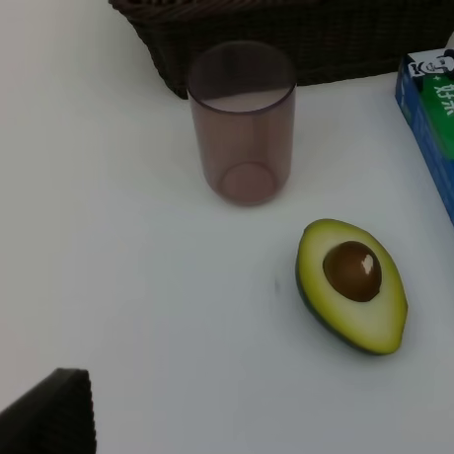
the avocado grasp width: 8.2cm.
the mauve cup estimated length: 10.9cm.
the avocado z-depth: 34.7cm.
the mauve cup distance from lens: 38.9cm.
Euclidean the mauve cup at (x=243, y=81)–the avocado at (x=348, y=276): 14.5cm.
